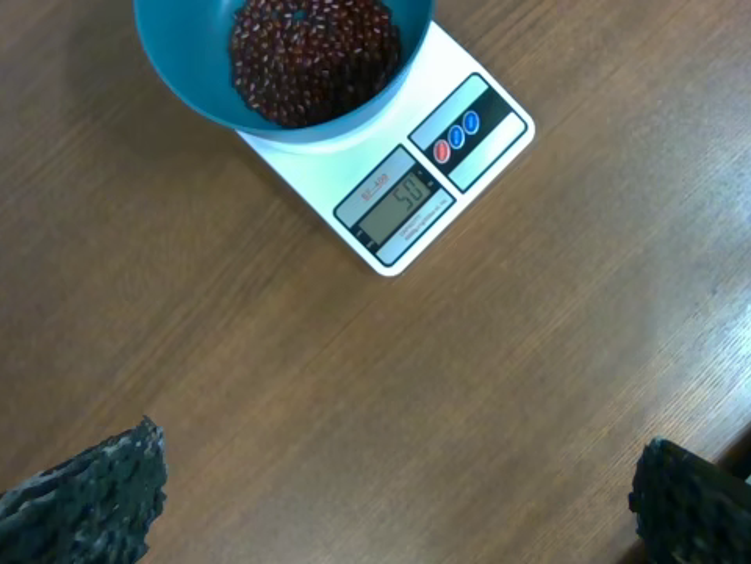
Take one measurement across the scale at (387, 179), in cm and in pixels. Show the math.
True size: about 15.3 cm
Edges: (314, 209), (469, 54)
Size in the image = sqrt((469 - 314)^2 + (209 - 54)^2) = 219 px
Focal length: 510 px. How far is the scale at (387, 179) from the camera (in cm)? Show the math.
Depth = focal length * true size / size in the image = 510 * 15.3 / 219 = 35.6 cm
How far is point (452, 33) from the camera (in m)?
0.380
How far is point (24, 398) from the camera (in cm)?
36.5
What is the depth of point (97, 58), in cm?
38.6
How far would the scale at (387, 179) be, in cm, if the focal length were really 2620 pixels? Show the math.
Depth = focal length * true size / size in the image = 2620 * 15.3 / 219 = 183.0 cm
